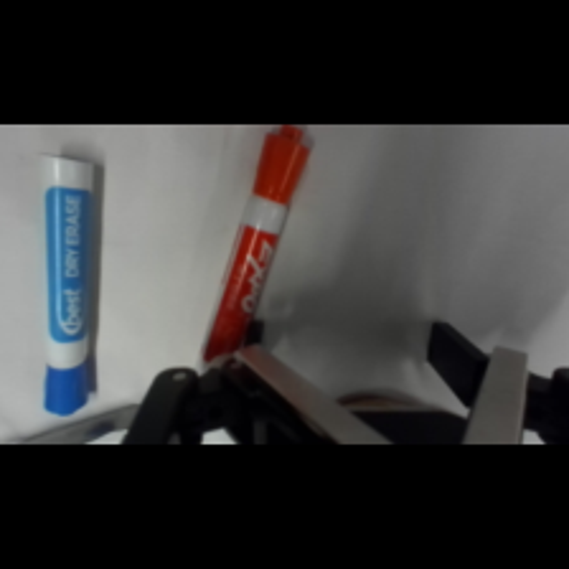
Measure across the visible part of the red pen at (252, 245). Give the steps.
True size ≈ 1.6 cm
Edges: (238, 241), (274, 253)
Apparent size = √((274 - 238)² + (253 - 241)²) = 38 px
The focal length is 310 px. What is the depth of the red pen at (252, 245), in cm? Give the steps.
Depth = focal length · true size / apparent size = 310 · 1.6 / 38 = 13.1 cm
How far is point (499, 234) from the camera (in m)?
0.131
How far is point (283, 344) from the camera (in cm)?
14.6
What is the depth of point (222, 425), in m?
0.103
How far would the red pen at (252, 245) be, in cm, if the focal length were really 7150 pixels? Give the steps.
Depth = focal length · true size / apparent size = 7150 · 1.6 / 38 = 301.1 cm
